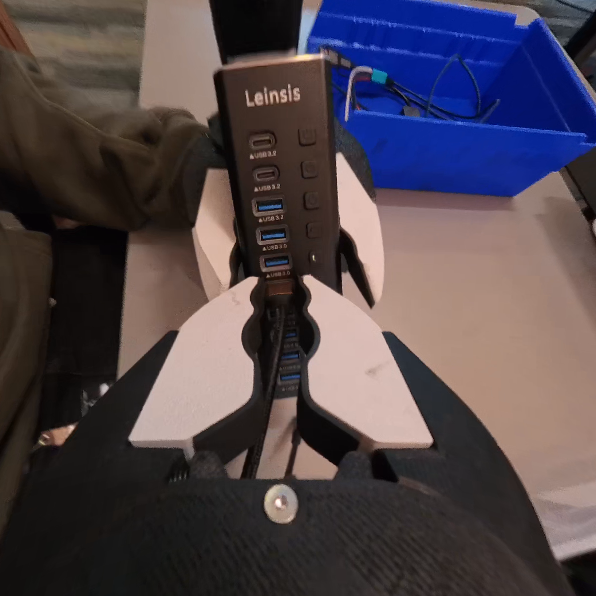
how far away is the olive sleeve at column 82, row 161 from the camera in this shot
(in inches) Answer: 10in
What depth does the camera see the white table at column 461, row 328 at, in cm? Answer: 32cm
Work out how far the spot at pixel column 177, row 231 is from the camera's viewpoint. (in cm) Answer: 30cm
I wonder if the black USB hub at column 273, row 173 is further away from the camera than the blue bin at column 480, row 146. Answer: No
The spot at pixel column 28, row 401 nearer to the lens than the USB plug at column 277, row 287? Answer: No
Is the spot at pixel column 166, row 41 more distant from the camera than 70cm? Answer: No
